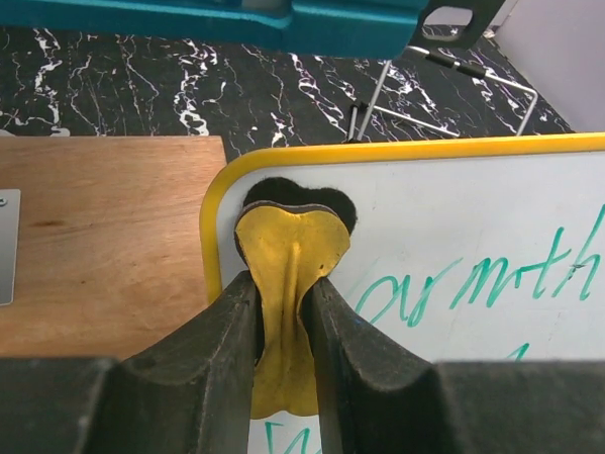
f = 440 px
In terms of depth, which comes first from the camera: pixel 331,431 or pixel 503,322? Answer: Pixel 331,431
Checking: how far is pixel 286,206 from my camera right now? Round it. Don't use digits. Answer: Fourteen centimetres
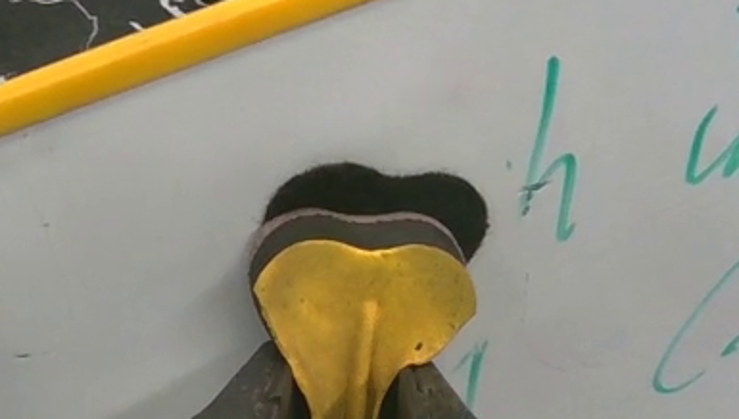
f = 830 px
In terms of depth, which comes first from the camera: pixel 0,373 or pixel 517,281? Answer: Pixel 0,373
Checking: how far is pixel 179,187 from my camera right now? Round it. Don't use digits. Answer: Thirteen centimetres
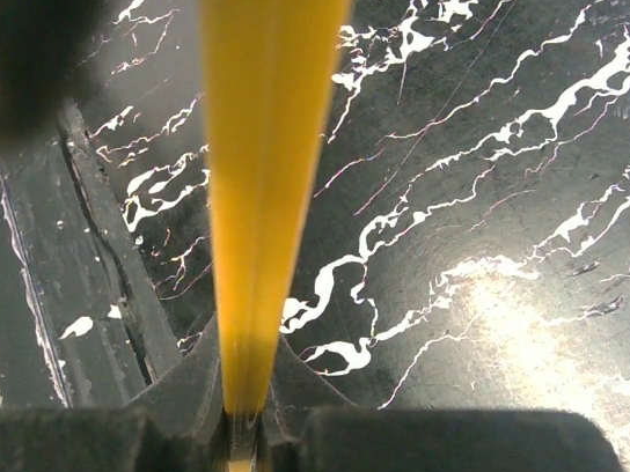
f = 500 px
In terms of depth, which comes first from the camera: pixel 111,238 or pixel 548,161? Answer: Pixel 548,161
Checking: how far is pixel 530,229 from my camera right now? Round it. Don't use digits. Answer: Thirty centimetres
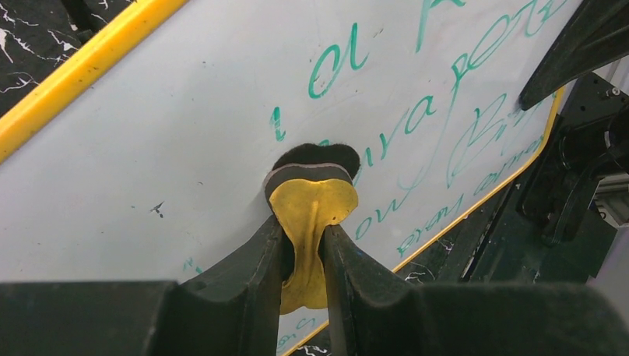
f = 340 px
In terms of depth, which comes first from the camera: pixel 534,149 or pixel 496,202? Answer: Pixel 534,149
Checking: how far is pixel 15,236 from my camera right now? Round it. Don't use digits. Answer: Ten centimetres
